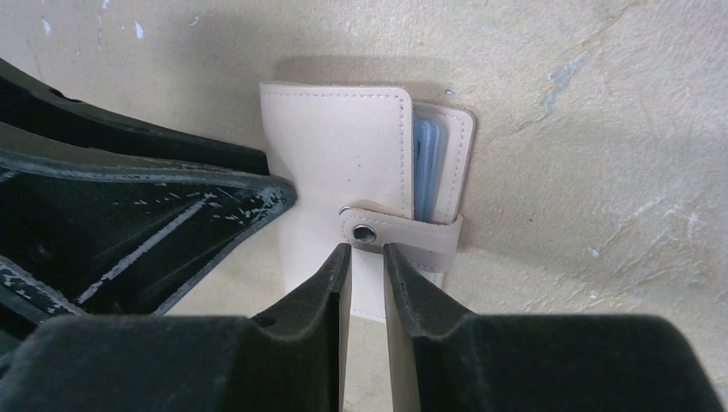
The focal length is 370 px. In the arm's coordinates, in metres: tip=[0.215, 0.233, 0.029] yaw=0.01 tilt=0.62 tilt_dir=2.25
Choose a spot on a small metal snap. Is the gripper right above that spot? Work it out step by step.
Small metal snap: pixel (365, 235)
Where the gripper would land: (371, 245)
Error right in the picture: about -0.004 m
Error up in the picture: about 0.003 m
Picture right, in the arm's axes = (cos(yaw), sin(yaw)) = (cos(0.01), sin(0.01)) = (1.000, 0.010)
Picture up, in the arm's axes = (-sin(yaw), cos(yaw)) = (-0.010, 1.000)
Move = error right * picture right + error up * picture up = -0.004 * (1.000, 0.010) + 0.003 * (-0.010, 1.000) = (-0.004, 0.003) m
Goal = tip + move = (0.215, 0.233) + (-0.004, 0.003) = (0.211, 0.236) m
Length of the move = sqrt((-0.004)^2 + 0.003^2) = 0.005 m
Lined up (within 0.02 m)? 0.005 < 0.02, so yes
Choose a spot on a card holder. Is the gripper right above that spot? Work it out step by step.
Card holder: pixel (337, 128)
Where the gripper would land: (371, 245)
Error right in the picture: about -0.014 m
Error up in the picture: about 0.047 m
Picture right, in the arm's axes = (cos(yaw), sin(yaw)) = (cos(0.01), sin(0.01)) = (1.000, 0.010)
Picture up, in the arm's axes = (-sin(yaw), cos(yaw)) = (-0.010, 1.000)
Move = error right * picture right + error up * picture up = -0.014 * (1.000, 0.010) + 0.047 * (-0.010, 1.000) = (-0.014, 0.047) m
Goal = tip + move = (0.215, 0.233) + (-0.014, 0.047) = (0.201, 0.280) m
Length of the move = sqrt((-0.014)^2 + 0.047^2) = 0.049 m
Lined up (within 0.02 m)? 0.049 >= 0.02, so no
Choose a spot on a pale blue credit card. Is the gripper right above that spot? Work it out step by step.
Pale blue credit card: pixel (428, 143)
Where the gripper would land: (371, 245)
Error right in the picture: about 0.018 m
Error up in the picture: about 0.042 m
Picture right, in the arm's axes = (cos(yaw), sin(yaw)) = (cos(0.01), sin(0.01)) = (1.000, 0.010)
Picture up, in the arm's axes = (-sin(yaw), cos(yaw)) = (-0.010, 1.000)
Move = error right * picture right + error up * picture up = 0.018 * (1.000, 0.010) + 0.042 * (-0.010, 1.000) = (0.018, 0.042) m
Goal = tip + move = (0.215, 0.233) + (0.018, 0.042) = (0.233, 0.275) m
Length of the move = sqrt(0.018^2 + 0.042^2) = 0.046 m
Lined up (within 0.02 m)? 0.046 >= 0.02, so no
